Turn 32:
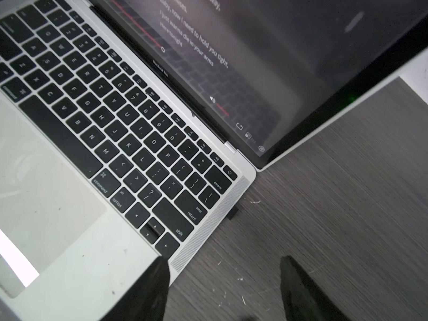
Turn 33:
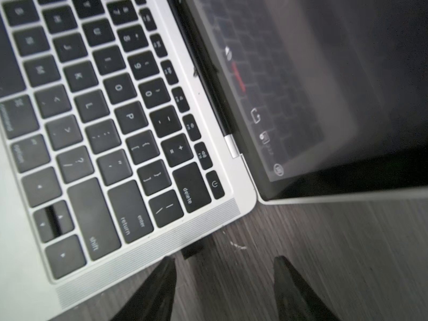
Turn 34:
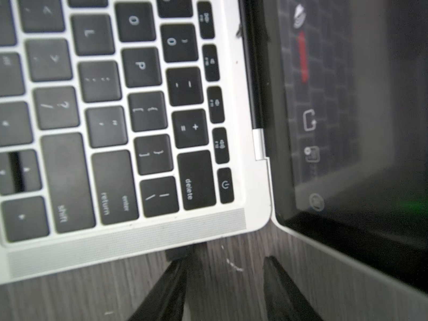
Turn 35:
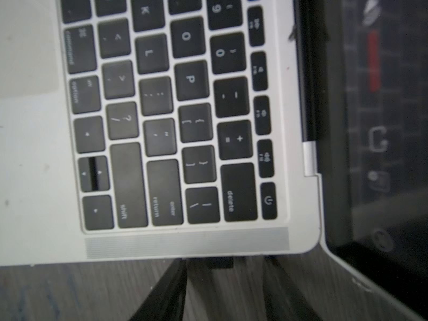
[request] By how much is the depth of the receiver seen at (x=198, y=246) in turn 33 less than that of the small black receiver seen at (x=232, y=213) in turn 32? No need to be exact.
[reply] 7 cm
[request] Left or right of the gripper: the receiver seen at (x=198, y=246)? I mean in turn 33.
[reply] Left
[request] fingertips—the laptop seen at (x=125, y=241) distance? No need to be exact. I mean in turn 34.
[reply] About 5 cm
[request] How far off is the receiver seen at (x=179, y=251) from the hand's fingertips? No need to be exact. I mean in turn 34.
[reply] About 3 cm
